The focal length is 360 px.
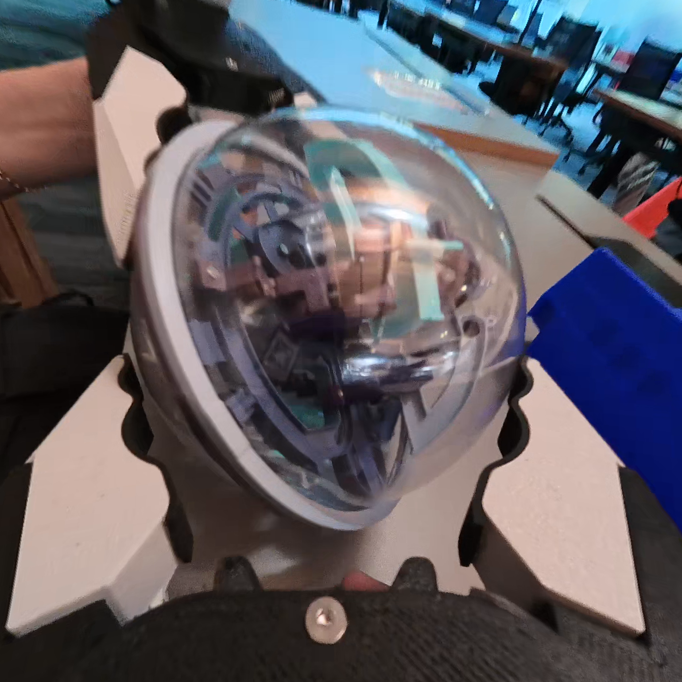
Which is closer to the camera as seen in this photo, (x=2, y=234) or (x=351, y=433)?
(x=351, y=433)

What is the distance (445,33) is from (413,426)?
4.061 meters

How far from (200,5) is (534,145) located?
2.593 ft

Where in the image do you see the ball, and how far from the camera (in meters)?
(328, 314), 0.096 meters

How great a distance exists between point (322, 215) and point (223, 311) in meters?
0.038

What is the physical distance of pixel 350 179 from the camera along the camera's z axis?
109 mm

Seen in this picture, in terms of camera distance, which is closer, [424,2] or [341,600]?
[341,600]

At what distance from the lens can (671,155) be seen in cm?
163.7

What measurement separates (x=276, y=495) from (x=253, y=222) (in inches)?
2.95

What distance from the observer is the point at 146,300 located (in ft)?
0.286

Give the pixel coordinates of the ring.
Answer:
(176, 360)

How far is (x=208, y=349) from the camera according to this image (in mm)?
88

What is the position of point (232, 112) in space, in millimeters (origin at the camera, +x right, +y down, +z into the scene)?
(-58, -119, 197)

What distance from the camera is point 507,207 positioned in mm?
574

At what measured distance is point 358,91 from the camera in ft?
2.389

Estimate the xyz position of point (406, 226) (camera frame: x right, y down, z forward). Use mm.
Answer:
(18, -32, 107)

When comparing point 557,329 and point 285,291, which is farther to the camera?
point 557,329

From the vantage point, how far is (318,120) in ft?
0.390

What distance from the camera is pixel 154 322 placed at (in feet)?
0.280
